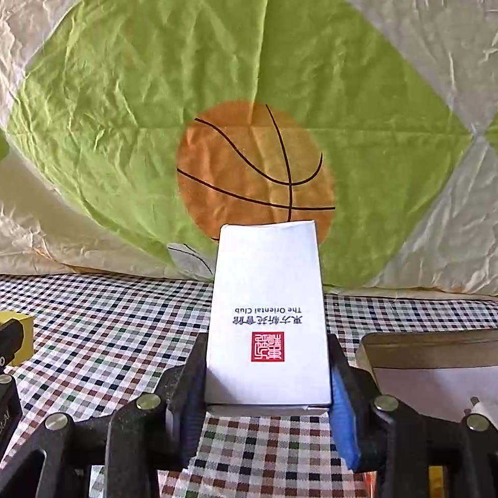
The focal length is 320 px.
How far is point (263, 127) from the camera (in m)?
0.273
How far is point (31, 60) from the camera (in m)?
0.223
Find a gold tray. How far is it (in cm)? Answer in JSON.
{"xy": [482, 348], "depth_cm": 22.4}
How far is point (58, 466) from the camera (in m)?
0.048
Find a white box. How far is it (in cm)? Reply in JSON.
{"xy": [268, 364], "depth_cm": 9.8}
